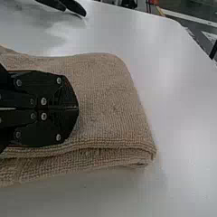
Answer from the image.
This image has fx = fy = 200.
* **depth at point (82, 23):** 50.1 centimeters.
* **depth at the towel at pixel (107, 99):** 23.0 centimeters.
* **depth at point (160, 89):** 32.2 centimeters.
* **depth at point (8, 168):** 16.9 centimeters.
